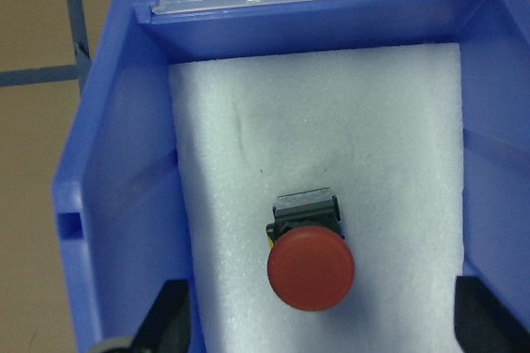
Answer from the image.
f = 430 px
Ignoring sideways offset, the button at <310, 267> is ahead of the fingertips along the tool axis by 2.8 cm.
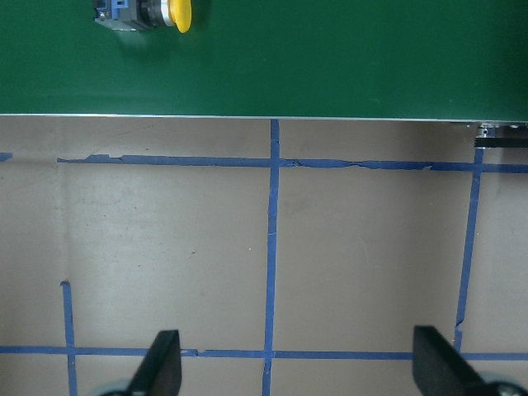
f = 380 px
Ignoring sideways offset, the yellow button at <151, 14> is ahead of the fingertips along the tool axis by 19.0 cm.
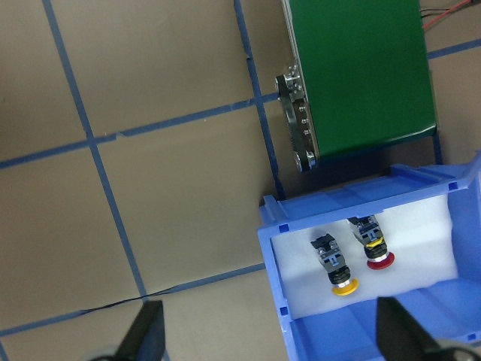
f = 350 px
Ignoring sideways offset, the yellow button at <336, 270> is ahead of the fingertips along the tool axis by 30.4 cm.
